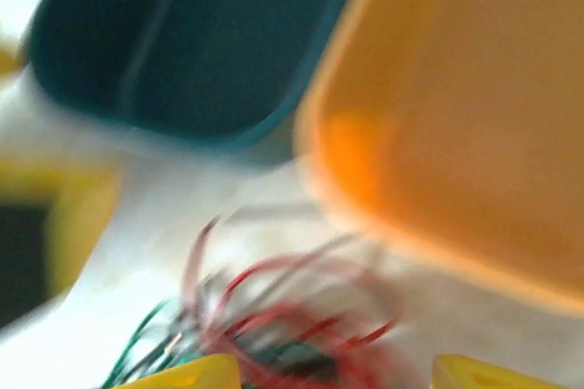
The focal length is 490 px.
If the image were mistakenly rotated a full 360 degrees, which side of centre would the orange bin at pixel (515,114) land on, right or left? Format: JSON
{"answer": "right"}
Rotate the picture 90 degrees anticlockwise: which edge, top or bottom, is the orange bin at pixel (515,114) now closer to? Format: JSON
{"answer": "top"}
